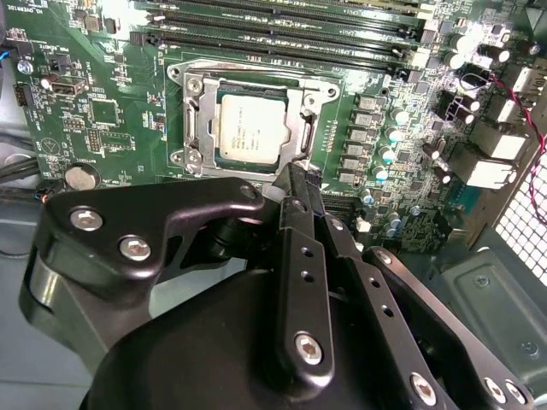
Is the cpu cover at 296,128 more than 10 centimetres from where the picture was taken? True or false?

True.

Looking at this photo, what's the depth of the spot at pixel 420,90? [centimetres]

Approximately 20.4 centimetres.

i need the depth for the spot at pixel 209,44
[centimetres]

Approximately 18.8 centimetres.

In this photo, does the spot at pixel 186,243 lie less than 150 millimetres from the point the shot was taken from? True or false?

True.

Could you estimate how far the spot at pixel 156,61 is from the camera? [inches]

Approximately 7.7 inches.

